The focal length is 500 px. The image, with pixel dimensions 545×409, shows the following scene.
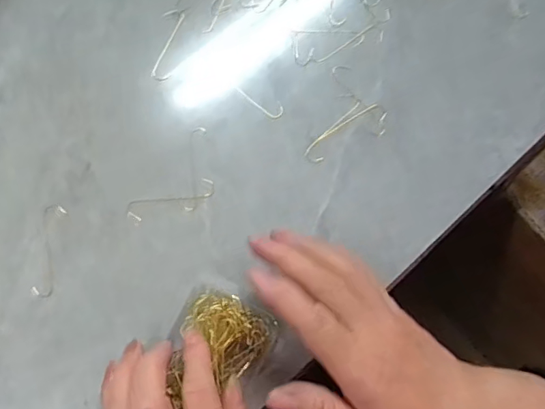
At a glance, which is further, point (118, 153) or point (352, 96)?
point (352, 96)

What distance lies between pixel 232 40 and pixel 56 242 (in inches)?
8.00

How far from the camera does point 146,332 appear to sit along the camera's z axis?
31.7 cm

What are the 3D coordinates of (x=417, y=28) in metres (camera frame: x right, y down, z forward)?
(0.115, -0.142, 0.421)

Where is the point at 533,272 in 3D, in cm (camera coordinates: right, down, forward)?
(23.4, 6.1, 49.0)

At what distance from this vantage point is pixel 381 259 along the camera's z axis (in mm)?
356

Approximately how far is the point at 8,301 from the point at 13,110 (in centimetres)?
14.0

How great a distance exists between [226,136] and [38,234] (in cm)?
14.9

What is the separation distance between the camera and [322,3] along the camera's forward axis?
0.41 meters

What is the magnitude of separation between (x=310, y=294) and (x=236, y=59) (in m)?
0.20

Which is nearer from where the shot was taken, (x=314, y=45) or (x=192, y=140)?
(x=192, y=140)

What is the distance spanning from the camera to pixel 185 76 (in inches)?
14.81

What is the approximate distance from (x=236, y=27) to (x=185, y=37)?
41mm

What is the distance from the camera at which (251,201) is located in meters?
0.35

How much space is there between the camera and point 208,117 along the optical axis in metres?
0.37

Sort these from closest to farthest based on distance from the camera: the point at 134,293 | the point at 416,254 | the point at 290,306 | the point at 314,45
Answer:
1. the point at 290,306
2. the point at 134,293
3. the point at 416,254
4. the point at 314,45

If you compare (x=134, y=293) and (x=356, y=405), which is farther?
(x=134, y=293)

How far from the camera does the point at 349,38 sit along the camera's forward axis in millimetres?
407

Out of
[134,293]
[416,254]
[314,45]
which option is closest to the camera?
[134,293]

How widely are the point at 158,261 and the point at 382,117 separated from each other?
0.644ft

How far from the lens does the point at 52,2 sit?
384 mm

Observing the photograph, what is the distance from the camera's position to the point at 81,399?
301 millimetres

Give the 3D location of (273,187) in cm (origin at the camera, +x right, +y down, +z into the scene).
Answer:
(0.0, -1.2, 35.8)
